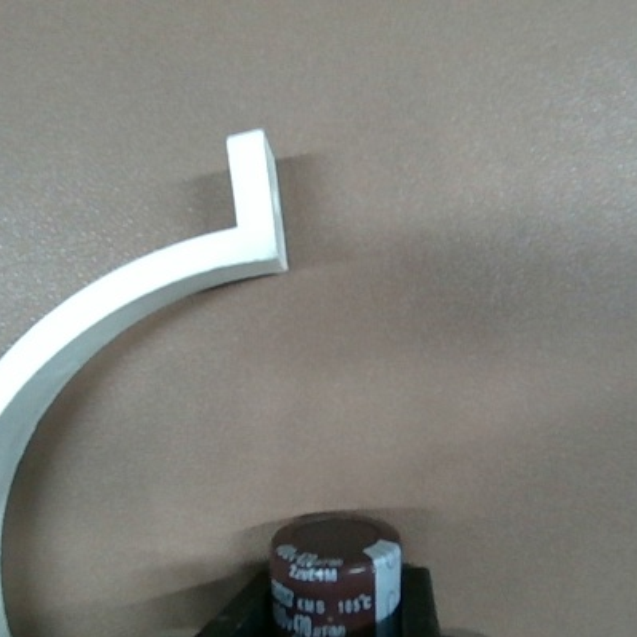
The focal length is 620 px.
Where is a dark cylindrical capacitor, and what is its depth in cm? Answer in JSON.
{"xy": [336, 562], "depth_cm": 12.5}
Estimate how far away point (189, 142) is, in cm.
13.8
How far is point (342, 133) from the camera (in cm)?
14.1
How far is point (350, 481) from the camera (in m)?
0.153
